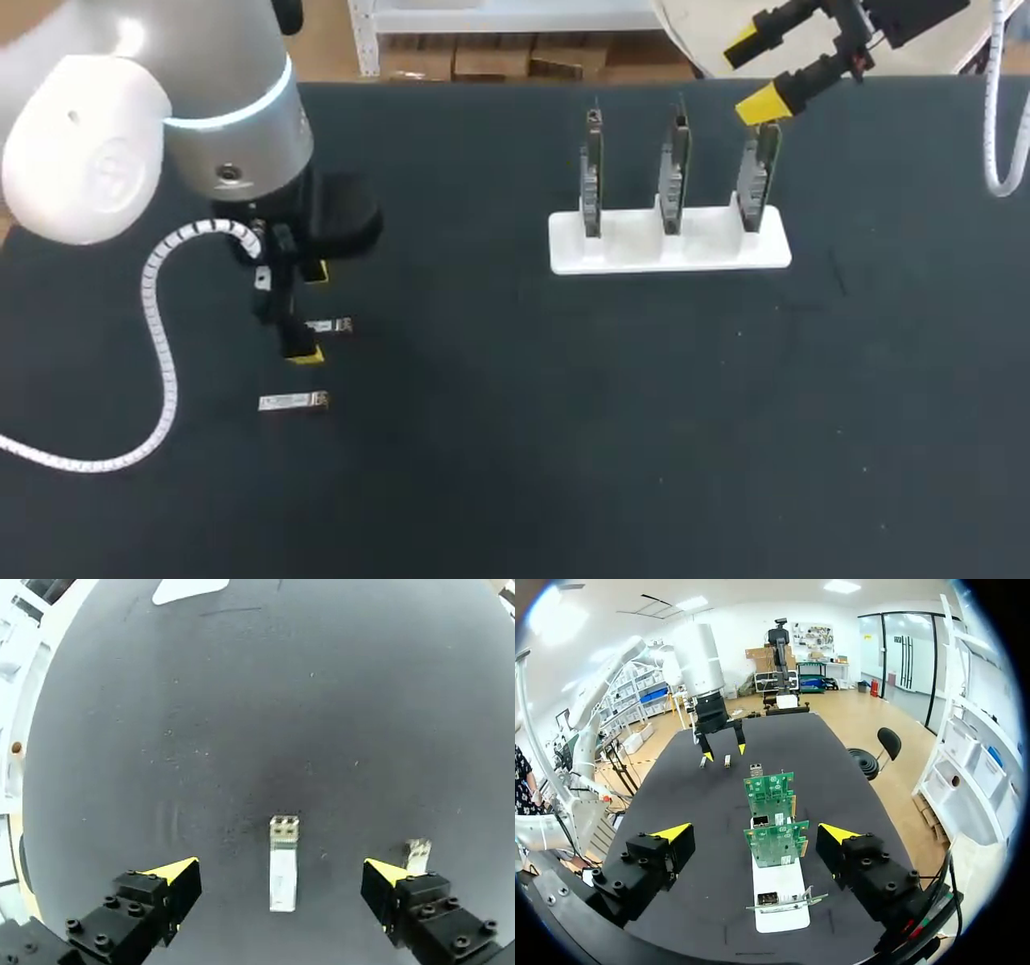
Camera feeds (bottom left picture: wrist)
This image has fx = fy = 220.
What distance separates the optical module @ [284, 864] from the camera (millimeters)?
approx. 118mm

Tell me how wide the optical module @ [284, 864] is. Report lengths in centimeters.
approx. 1.5cm

